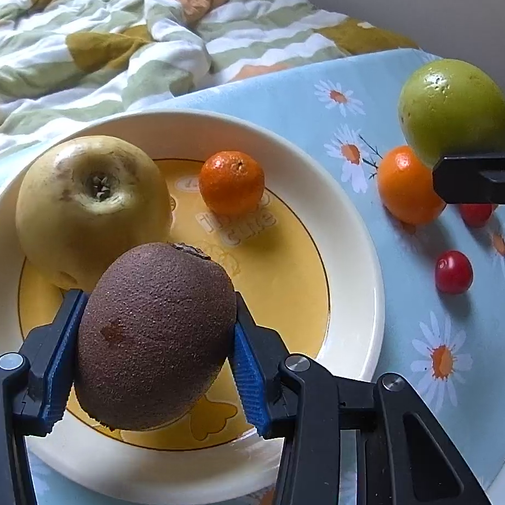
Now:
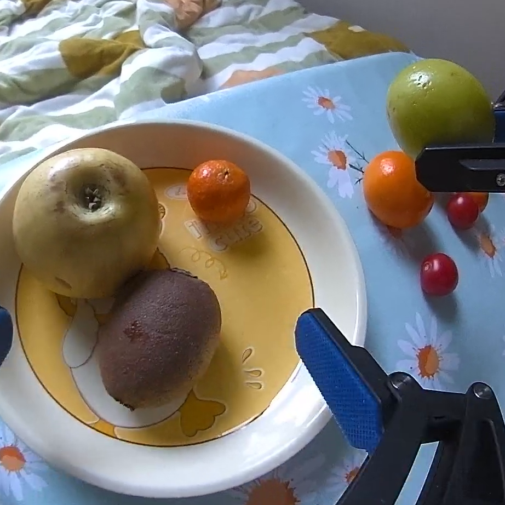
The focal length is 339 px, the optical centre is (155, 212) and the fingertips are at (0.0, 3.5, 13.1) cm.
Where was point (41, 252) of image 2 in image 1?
[46, 244]
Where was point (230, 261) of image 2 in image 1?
[243, 256]
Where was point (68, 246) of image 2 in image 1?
[74, 237]
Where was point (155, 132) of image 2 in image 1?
[165, 122]
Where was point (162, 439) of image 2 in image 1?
[171, 443]
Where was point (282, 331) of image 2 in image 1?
[297, 329]
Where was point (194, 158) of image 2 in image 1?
[206, 149]
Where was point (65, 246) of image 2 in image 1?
[71, 237]
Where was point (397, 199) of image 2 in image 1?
[411, 194]
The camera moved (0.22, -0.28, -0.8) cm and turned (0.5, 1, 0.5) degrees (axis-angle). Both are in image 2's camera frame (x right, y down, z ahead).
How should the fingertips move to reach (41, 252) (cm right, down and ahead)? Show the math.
Match in image 1: (46, 244)
Lens distortion: small
With the camera's turn undone = (46, 244) rotated by (-0.5, -1, -0.5) degrees = (40, 248)
Parallax in y = 248 - 252 = -4 px, too small to triangulate
Depth by eye ≈ 13.3 cm
Right of the camera ≈ -4.7 cm
Down from the camera ≈ 1.7 cm
From the fingertips = (right, down, depth) - fingertips = (-4.7, 1.7, 13.3) - (0.0, 3.5, 13.1) = (-4.7, -1.8, 0.2) cm
Between the fingers? maybe
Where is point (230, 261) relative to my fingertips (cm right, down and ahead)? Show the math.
Match in image 1: (243, 256)
Lens distortion: small
With the camera's turn undone = (243, 256) rotated by (-0.5, -1, -0.5) degrees = (237, 258)
Parallax in x = 237 - 230 = 7 px, too small to triangulate
Depth by eye ≈ 18.3 cm
Right of the camera ≈ 4.2 cm
Down from the camera ≈ 2.7 cm
From the fingertips = (right, down, depth) - fingertips = (4.2, 2.7, 18.3) - (0.0, 3.5, 13.1) = (4.2, -0.8, 5.2) cm
Between the fingers? no
